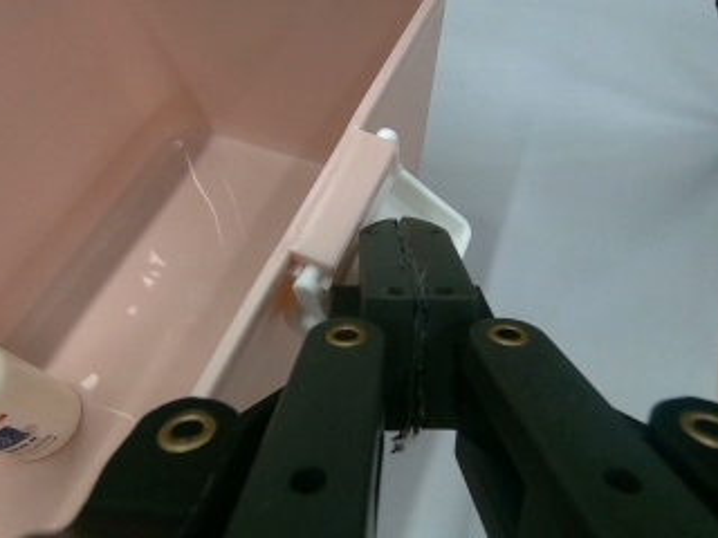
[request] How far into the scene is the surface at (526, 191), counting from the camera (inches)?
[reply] 9.8 inches
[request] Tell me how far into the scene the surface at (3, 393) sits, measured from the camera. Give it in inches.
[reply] 6.3 inches
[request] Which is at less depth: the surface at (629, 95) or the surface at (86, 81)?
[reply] The surface at (86, 81)
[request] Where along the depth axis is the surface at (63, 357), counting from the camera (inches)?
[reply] 8.4 inches
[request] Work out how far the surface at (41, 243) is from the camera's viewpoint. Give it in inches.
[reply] 8.8 inches
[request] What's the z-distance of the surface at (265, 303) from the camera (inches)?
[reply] 3.1 inches
